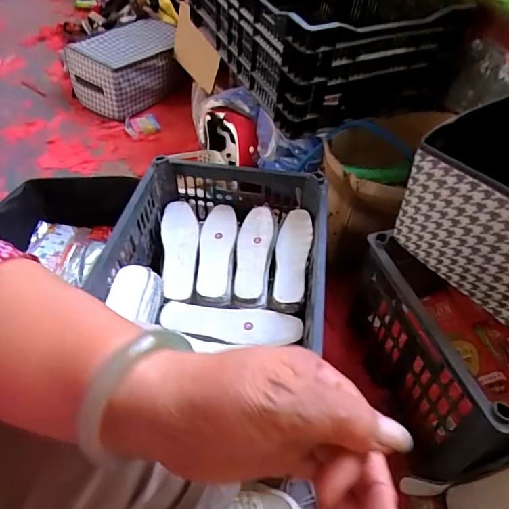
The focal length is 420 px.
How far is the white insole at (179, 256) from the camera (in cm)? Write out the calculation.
Edge pixels: (179, 201), (179, 300)
True size ≈ 19.4 cm
Size in pixels = 300 − 201 = 99 px
Depth = focal length × true size / size in pixels = 420 × 19.4 / 99 = 82.3 cm
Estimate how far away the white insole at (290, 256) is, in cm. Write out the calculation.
Edge pixels: (299, 208), (284, 304)
True size ≈ 18.4 cm
Size in pixels = √((299 − 284)² + (304 − 208)²) = 97 px
Depth = focal length × true size / size in pixels = 420 × 18.4 / 97 = 79.7 cm
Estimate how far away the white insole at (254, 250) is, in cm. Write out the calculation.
Edge pixels: (260, 206), (246, 303)
True size ≈ 18.9 cm
Size in pixels = √((260 − 246)² + (303 − 206)²) = 98 px
Depth = focal length × true size / size in pixels = 420 × 18.9 / 98 = 81.0 cm
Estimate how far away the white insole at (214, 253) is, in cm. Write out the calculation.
Edge pixels: (221, 204), (211, 300)
True size ≈ 18.7 cm
Size in pixels = √((221 − 211)² + (300 − 204)²) = 97 px
Depth = focal length × true size / size in pixels = 420 × 18.7 / 97 = 81.0 cm
